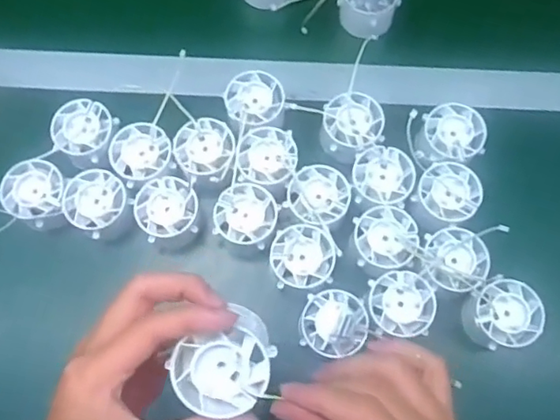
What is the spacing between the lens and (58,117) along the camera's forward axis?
0.454 metres

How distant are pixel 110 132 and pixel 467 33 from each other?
0.548 m

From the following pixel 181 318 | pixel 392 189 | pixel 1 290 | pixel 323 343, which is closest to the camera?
pixel 181 318

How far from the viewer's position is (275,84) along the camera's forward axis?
0.469 meters

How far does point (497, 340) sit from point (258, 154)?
0.232 meters

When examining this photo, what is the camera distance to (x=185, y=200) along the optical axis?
1.446ft

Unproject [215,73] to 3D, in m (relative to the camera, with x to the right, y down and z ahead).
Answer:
(-0.055, -0.116, 0.472)

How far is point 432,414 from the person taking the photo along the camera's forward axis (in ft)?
0.933

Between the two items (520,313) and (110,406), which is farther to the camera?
(520,313)

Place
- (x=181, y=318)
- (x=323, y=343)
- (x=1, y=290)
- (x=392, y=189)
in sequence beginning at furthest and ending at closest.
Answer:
(x=1, y=290), (x=392, y=189), (x=323, y=343), (x=181, y=318)

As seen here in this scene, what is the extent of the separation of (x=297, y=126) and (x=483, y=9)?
0.437 meters

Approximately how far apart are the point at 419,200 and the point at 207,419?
24.7 centimetres

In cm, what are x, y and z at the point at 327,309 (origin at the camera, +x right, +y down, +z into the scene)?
(3.4, 7.2, 40.5)

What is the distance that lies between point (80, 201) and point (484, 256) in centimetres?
31.6

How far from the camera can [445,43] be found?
0.788 metres

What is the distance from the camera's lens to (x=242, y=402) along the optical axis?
282 mm

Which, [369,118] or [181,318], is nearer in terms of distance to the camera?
[181,318]

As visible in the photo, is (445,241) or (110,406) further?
(445,241)

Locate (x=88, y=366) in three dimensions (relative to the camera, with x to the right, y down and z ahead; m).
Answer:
(-0.092, 0.075, 0.267)

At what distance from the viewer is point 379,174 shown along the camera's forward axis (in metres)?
0.449

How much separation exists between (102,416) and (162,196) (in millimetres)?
205

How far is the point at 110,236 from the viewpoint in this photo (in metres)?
0.446

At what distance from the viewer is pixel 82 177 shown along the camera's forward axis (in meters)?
0.443
